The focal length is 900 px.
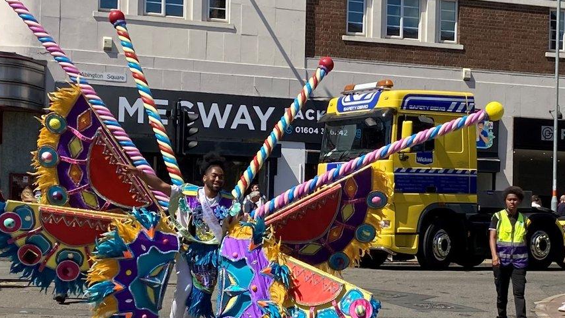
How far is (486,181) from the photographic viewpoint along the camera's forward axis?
2571 centimetres

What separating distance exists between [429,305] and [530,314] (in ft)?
4.33

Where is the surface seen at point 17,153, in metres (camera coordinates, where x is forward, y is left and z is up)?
(22.21, 6.47, 0.13)

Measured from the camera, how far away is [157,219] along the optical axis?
7.12m

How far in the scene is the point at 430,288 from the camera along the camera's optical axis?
14.1 m

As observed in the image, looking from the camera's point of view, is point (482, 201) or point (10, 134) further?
point (10, 134)

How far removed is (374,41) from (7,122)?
9.93m

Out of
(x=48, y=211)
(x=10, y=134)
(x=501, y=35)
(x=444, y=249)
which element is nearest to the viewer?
(x=48, y=211)

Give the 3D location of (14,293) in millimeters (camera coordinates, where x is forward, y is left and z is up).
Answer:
(12046, 3555, -1789)

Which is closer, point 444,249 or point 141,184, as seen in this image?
point 141,184

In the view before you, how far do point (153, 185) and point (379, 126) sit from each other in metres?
9.90

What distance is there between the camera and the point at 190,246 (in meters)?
7.16

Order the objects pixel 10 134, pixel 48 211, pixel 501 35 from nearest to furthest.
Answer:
pixel 48 211 → pixel 10 134 → pixel 501 35

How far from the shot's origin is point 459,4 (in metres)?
25.6

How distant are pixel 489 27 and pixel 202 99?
28.4 ft

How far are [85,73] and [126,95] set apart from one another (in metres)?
1.14

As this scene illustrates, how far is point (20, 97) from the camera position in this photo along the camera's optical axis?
21.2 metres

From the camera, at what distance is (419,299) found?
12.8 meters

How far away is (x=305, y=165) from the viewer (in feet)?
80.3

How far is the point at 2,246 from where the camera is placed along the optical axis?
7.33 meters

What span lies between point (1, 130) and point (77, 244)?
15.5m

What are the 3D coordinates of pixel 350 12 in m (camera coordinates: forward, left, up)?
(24.97, -1.89, 4.04)

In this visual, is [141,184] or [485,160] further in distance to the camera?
[485,160]
